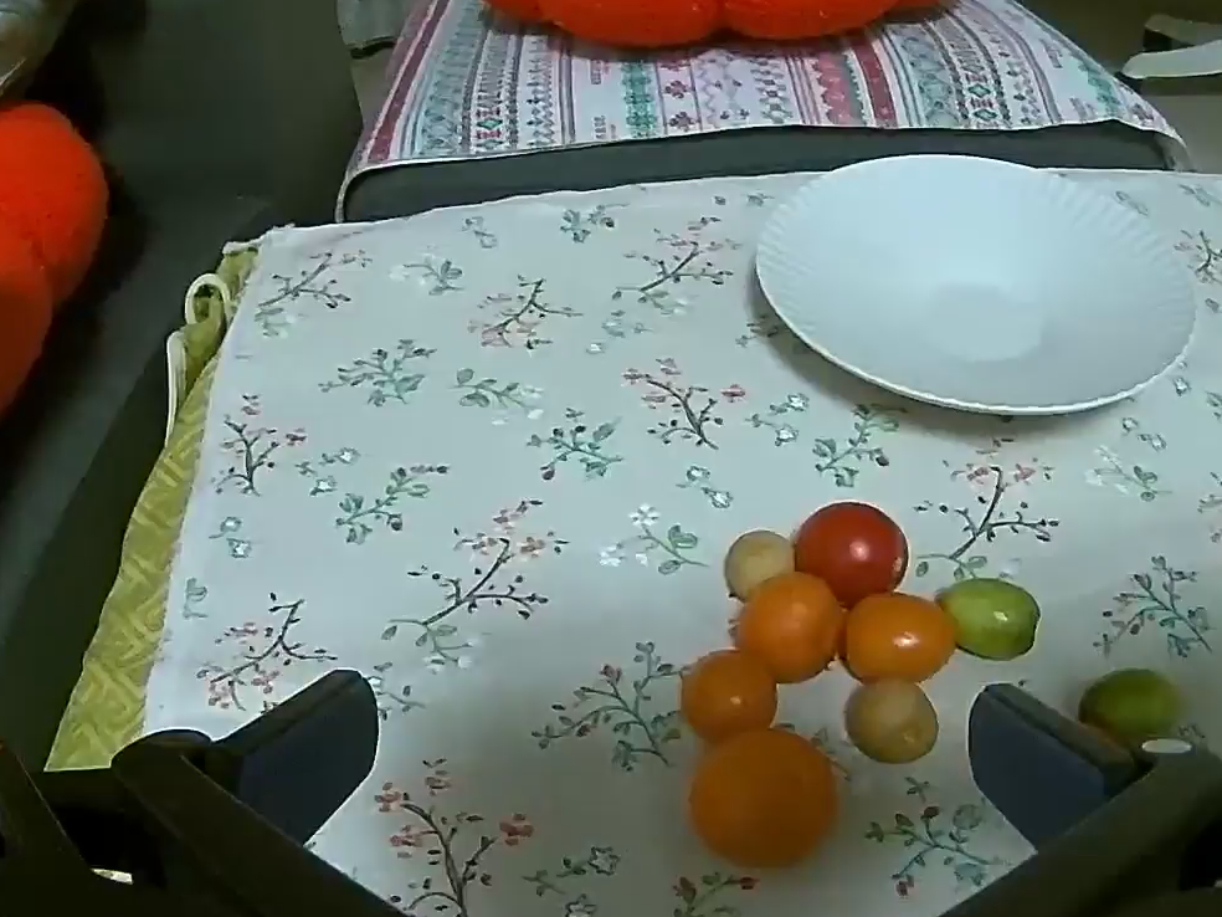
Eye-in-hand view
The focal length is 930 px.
Is the red tomato near (848, 544) more than 5.8 cm wide? Answer yes or no.
no

To get to the white plate near (959, 281), what vertical direction in the photo does the red tomato near (848, 544) need to move in?
up

